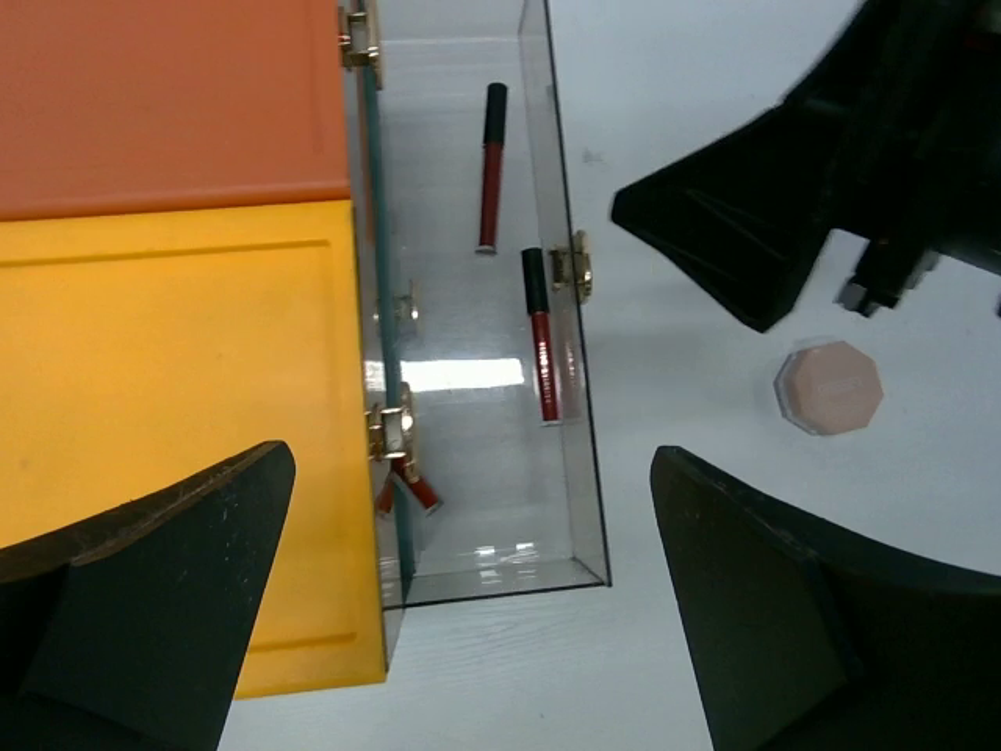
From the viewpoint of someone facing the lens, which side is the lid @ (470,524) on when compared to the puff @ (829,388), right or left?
right
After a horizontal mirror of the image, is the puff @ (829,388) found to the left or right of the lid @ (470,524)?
left
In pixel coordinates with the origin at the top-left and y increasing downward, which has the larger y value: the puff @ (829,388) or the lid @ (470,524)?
the lid
